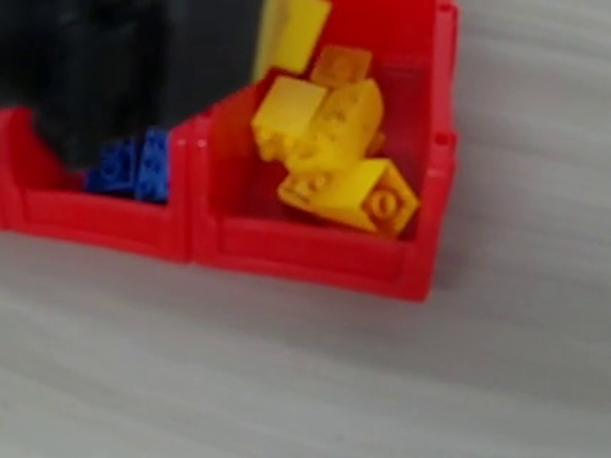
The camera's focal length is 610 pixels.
Can u tell how long the yellow lego at column 291, row 101 is
Options: 5.2 cm | 9.0 cm | 15.4 cm | 3.0 cm
5.2 cm
What is the Euclidean distance between the yellow lego at column 291, row 101 and the small blue brick at column 152, row 186?
Options: 6.2 cm | 14.0 cm | 9.3 cm | 4.1 cm
9.3 cm
